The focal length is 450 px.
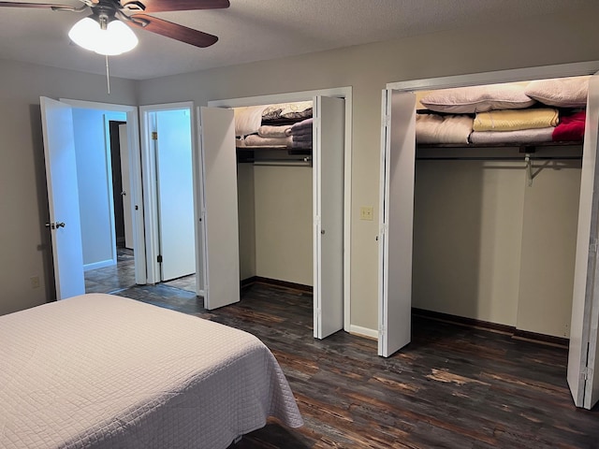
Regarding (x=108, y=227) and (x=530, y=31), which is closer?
(x=530, y=31)

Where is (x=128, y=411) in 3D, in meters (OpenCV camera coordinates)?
(-0.62, 0.68, 1.65)

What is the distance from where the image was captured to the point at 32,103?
4.27 m

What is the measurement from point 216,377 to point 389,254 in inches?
70.1

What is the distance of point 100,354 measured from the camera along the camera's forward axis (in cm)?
204

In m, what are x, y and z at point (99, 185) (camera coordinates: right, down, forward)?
(-2.80, -0.54, 6.37)

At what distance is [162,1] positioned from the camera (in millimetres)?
2061

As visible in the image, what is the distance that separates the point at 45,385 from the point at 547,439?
8.18 ft

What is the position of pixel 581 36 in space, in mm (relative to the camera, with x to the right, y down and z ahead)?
(1720, -1144, 2768)

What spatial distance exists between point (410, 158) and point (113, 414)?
8.86 ft

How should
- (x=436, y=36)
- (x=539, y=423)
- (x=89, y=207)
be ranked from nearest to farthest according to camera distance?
(x=539, y=423), (x=436, y=36), (x=89, y=207)

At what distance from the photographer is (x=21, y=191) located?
4238 mm

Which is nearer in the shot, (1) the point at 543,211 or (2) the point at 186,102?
(1) the point at 543,211

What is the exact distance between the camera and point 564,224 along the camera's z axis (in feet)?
11.6

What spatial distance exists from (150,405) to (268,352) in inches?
28.1

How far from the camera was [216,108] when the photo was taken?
14.4 ft

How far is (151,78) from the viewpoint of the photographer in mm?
5027

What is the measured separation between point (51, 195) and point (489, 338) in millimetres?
4059

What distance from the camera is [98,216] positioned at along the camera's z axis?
21.0 feet

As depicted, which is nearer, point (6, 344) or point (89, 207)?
point (6, 344)

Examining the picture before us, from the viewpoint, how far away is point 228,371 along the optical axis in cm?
204

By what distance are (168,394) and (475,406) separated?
1.94 meters

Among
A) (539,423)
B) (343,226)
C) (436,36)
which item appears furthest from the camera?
(343,226)
